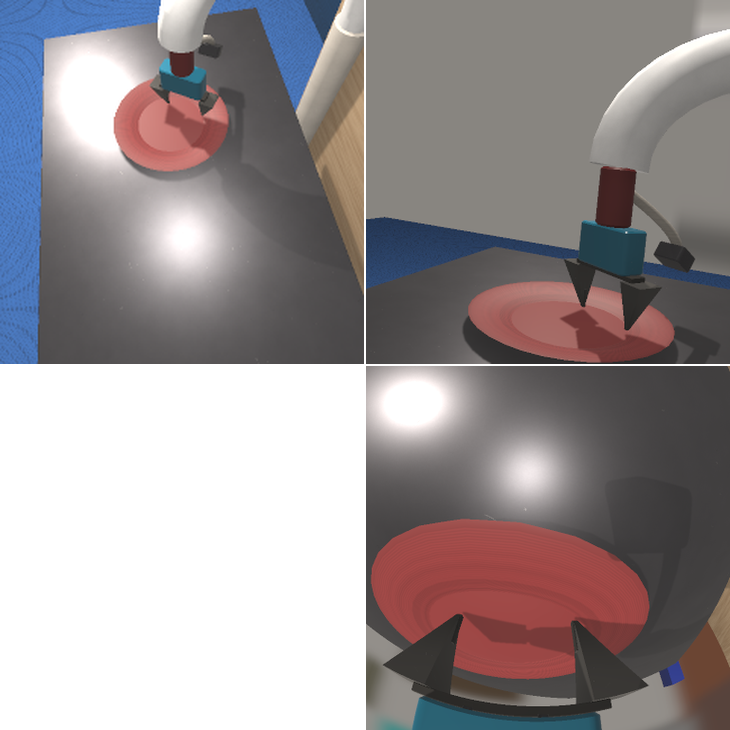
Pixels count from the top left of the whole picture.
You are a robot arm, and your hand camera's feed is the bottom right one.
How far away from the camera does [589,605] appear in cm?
9.8

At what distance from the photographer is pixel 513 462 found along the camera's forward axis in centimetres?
6.0

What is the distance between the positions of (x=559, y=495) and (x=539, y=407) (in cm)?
3.8

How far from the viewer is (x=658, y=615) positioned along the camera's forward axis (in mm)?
142

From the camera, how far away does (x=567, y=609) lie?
10.7 cm

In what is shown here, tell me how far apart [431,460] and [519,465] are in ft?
0.13

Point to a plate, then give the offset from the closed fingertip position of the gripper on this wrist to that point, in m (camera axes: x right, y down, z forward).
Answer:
(508, 594), offset (-0.002, -0.023, -0.011)

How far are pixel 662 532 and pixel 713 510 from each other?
5.3 centimetres

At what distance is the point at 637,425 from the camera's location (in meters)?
0.05

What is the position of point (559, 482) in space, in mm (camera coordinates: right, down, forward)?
(5, -27, 66)

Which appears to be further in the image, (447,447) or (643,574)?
(643,574)

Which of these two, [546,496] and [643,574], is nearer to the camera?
[546,496]

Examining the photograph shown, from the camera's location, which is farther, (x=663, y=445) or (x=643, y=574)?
(x=643, y=574)

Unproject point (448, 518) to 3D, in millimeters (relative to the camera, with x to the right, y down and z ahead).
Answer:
(-48, -14, 70)

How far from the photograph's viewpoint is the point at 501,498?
68 mm

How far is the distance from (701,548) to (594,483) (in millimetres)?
108

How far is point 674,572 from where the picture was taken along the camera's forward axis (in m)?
0.10

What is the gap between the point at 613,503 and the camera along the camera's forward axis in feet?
0.24
